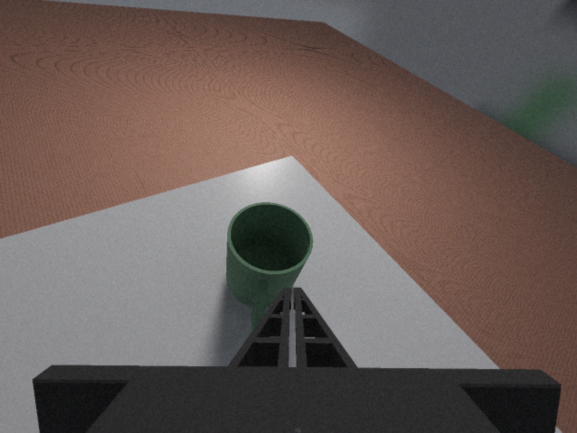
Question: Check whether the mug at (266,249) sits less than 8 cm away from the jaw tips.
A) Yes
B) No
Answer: B) No

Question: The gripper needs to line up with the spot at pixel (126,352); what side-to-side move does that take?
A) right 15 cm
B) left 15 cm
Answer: B) left 15 cm

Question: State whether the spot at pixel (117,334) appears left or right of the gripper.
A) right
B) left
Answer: B) left

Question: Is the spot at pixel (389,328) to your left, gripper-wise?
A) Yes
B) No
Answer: B) No

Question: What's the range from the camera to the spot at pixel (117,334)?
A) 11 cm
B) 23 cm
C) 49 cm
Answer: B) 23 cm

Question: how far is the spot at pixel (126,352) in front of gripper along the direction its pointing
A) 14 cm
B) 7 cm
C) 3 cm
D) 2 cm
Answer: B) 7 cm

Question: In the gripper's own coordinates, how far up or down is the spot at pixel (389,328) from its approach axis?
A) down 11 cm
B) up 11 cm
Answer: A) down 11 cm

